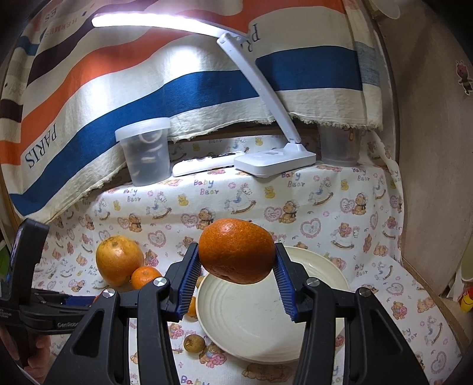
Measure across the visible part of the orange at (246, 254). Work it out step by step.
Physical size ≈ 4.6 cm
Edges: (199, 238), (273, 263)
Size in pixels = √((273 − 199)² + (263 − 238)²) = 78 px
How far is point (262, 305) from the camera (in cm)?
20.4
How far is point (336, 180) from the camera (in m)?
0.27
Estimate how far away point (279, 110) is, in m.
0.26
